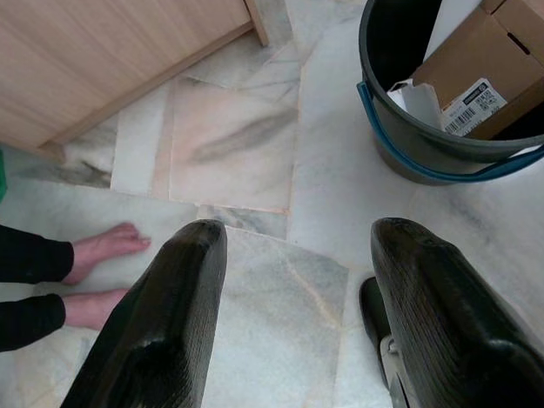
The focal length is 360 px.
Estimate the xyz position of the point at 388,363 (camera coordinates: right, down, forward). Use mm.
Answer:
(176, 241, 523)

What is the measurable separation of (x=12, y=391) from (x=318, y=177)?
2.688 ft

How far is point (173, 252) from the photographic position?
7.3 cm

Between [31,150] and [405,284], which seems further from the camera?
[31,150]

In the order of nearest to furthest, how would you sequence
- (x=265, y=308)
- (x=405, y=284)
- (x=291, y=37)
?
(x=405, y=284) → (x=265, y=308) → (x=291, y=37)

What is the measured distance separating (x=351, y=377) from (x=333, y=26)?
0.72 m

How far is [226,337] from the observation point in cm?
66.2

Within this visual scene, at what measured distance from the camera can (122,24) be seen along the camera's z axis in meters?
0.58

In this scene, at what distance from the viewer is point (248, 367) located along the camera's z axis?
64.2cm

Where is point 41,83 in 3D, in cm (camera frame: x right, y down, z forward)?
(-41.5, -21.8, 62.0)

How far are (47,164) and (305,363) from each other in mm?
783

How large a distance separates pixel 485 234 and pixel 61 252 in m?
0.81

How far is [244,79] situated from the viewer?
0.80 meters

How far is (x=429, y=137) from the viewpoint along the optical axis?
387 mm

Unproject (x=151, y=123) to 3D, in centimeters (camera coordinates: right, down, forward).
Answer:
(-28.8, -19.2, 83.2)

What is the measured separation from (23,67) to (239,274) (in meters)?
0.52

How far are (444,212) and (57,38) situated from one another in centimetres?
71.9

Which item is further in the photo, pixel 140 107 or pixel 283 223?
pixel 140 107

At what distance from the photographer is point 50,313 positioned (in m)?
0.67

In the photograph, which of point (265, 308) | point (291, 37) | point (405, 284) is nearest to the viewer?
point (405, 284)

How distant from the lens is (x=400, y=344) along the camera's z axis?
0.08 metres

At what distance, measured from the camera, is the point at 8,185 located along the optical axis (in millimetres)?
890
